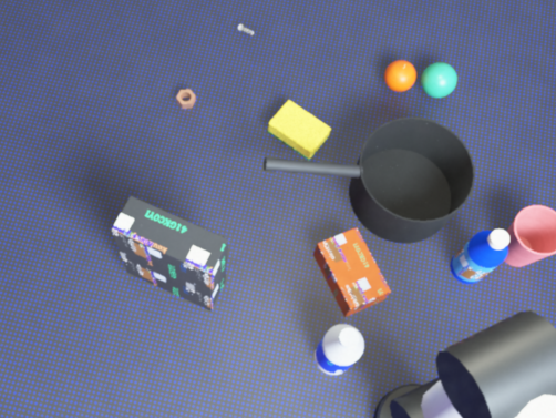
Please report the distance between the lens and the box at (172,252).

Around 1.05 m.

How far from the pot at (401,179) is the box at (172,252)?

Somewhere around 0.52 m.

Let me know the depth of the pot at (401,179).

It's about 1.37 m away.

